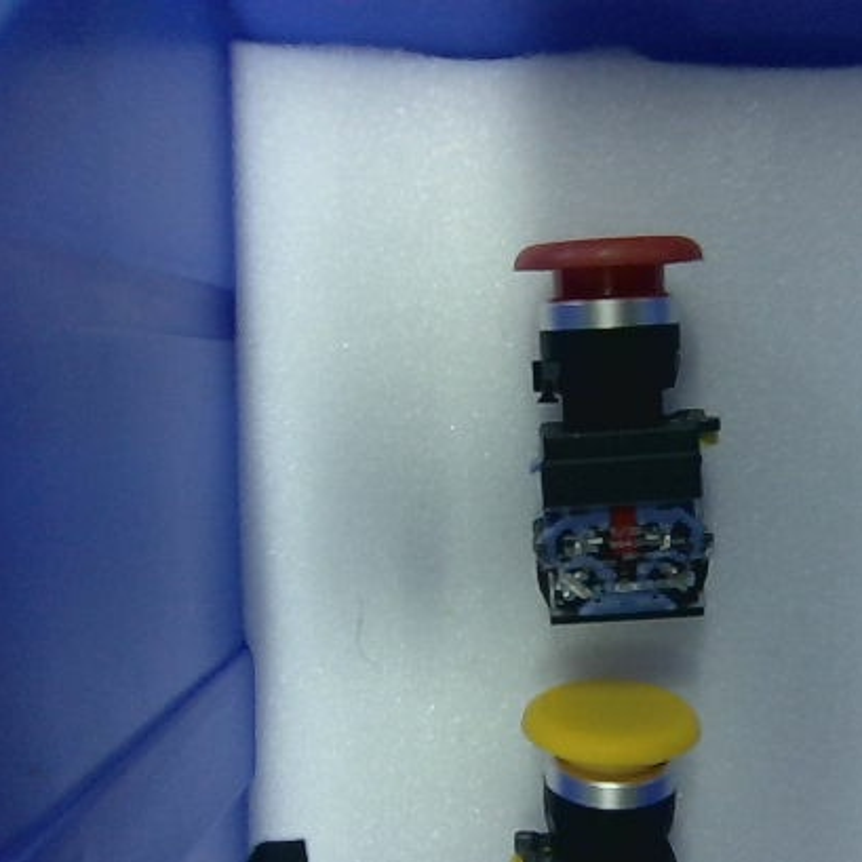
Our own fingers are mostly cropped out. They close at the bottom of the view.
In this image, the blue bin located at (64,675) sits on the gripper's left.
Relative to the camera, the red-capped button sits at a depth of 19.0 centimetres.
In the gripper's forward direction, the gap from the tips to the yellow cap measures 4.8 centimetres.
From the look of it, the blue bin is 15.0 centimetres from the camera.
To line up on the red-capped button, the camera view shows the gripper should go up.
